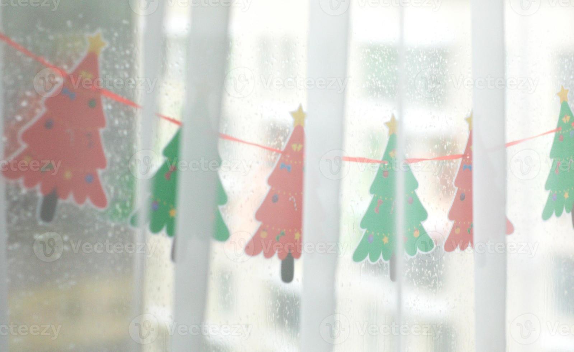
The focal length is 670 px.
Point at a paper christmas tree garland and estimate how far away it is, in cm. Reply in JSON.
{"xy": [66, 142], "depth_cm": 62.4}
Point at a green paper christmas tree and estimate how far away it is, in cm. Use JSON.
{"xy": [386, 212], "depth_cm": 73.0}
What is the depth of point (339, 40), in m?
0.683
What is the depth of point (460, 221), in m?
0.776
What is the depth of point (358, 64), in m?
0.719
